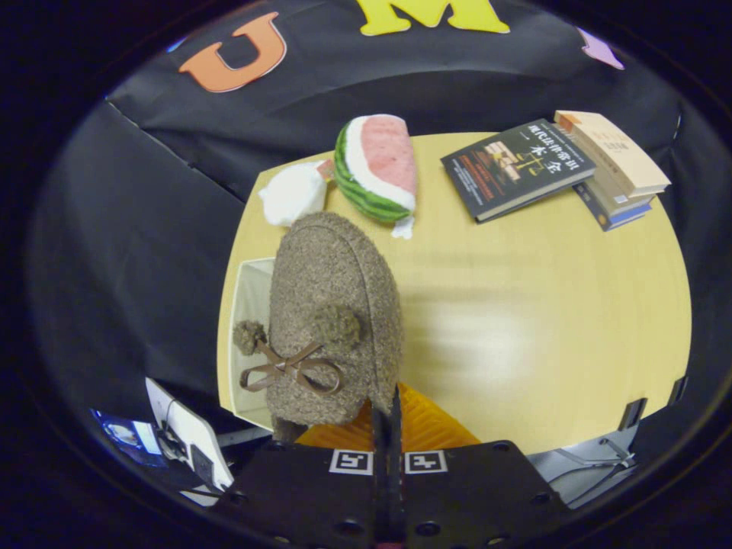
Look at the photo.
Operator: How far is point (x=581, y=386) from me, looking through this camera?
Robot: 23.4 cm
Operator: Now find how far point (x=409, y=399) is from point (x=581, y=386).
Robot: 36.1 cm
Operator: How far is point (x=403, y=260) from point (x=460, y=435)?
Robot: 37.6 cm
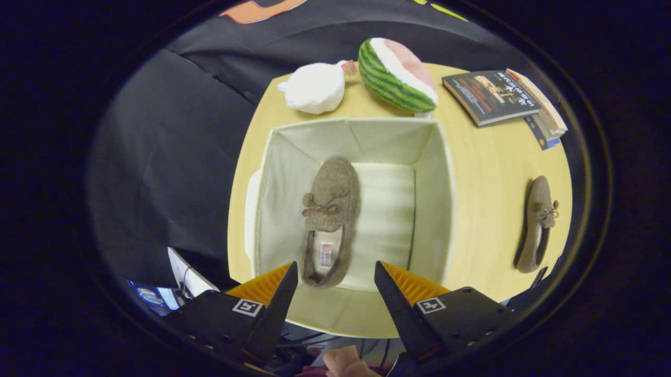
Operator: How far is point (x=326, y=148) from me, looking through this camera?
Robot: 24.6 cm
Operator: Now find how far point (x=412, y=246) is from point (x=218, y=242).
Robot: 103.4 cm
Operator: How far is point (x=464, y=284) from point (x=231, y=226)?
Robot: 56.4 cm
